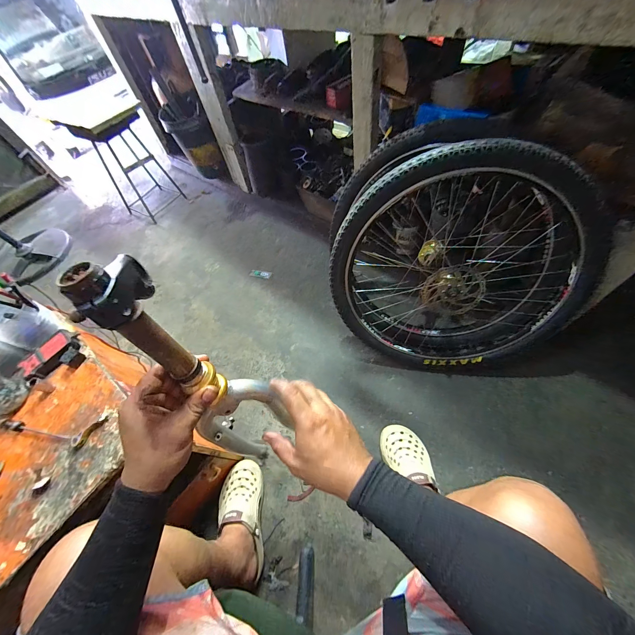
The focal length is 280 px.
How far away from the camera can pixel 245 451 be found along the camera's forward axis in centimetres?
50.3

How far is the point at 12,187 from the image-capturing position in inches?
72.35

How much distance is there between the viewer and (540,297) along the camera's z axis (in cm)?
74.1

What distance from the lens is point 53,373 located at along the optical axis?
579mm

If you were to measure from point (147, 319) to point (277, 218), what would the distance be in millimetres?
1377

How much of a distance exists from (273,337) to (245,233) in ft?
2.161

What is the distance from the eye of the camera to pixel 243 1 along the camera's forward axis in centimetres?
78.7

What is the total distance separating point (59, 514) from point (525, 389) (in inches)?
44.95

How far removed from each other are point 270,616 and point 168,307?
117.5 centimetres

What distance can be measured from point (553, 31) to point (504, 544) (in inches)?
30.27

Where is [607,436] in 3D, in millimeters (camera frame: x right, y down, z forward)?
(857, 352, 818)

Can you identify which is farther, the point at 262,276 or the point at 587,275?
the point at 262,276

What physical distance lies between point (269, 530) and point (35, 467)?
0.580m

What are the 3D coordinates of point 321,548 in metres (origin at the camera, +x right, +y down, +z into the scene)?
(0.010, 0.619, 0.740)

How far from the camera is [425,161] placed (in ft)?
1.905

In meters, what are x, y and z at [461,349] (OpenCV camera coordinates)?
(0.464, 0.104, 0.890)

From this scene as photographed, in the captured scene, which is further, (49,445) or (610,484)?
(610,484)

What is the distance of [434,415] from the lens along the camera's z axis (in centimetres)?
89.4

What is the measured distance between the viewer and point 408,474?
0.724 m

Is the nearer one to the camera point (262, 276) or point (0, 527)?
point (0, 527)

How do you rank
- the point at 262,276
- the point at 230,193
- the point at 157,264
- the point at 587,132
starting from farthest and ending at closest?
the point at 230,193 → the point at 157,264 → the point at 262,276 → the point at 587,132

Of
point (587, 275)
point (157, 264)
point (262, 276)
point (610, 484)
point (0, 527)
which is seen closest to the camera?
point (0, 527)

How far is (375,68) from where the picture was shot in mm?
699
